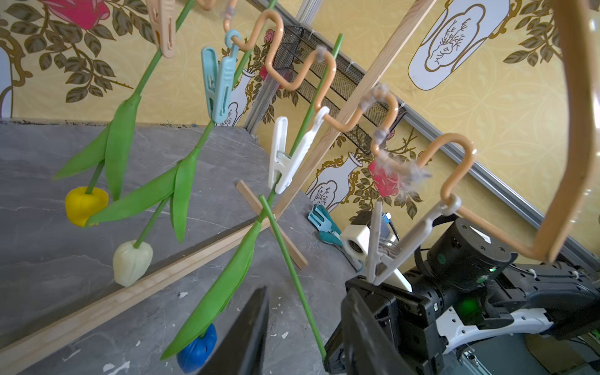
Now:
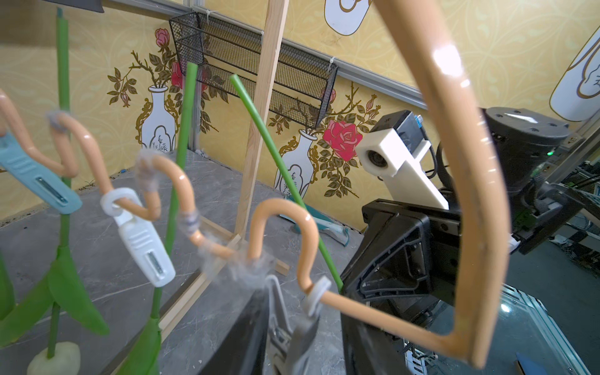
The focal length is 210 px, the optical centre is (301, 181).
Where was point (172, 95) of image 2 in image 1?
[255, 82]
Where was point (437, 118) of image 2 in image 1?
moved
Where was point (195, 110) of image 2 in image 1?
[265, 102]
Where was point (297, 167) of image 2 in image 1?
[334, 184]
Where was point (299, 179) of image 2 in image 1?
[331, 195]
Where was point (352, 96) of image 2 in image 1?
[408, 141]
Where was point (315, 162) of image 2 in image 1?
[352, 186]
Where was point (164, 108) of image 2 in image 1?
[244, 90]
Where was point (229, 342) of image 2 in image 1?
on the gripper
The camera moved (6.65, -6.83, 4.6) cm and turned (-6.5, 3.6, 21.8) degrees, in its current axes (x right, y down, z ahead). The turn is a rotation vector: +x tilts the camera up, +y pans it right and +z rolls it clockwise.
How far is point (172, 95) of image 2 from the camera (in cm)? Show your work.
Same point in image 1: (255, 82)
Lens distortion: small, but non-square pixels can throw off triangulation
Depth by eye ≈ 67.8 cm
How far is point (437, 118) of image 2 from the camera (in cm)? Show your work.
Same point in image 1: it moved, so can't triangulate
Depth by eye ≈ 4.8 cm
